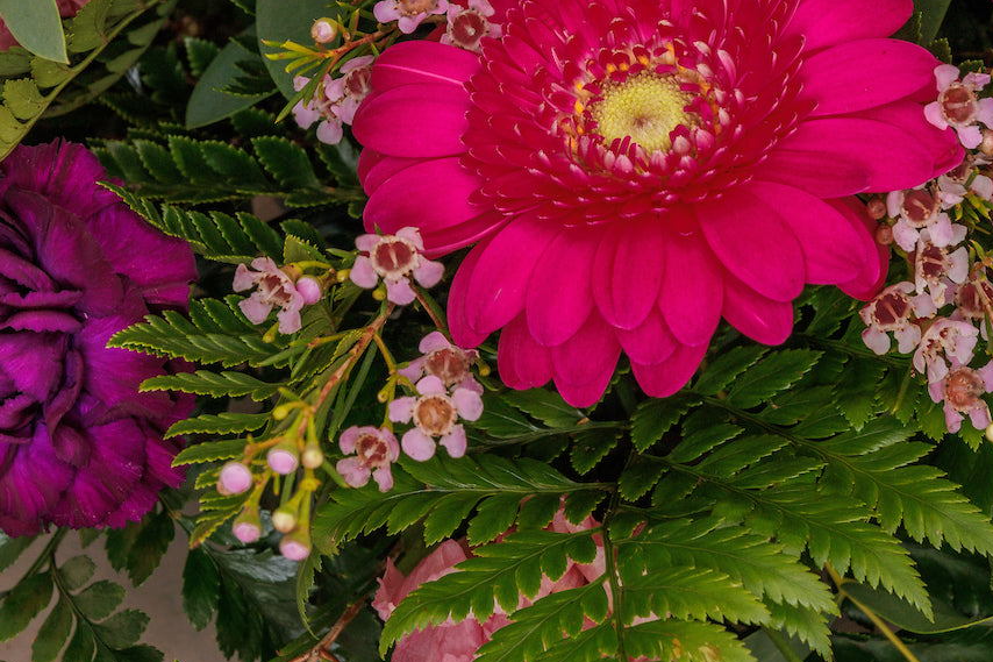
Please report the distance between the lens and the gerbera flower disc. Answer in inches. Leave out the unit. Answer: 13.1
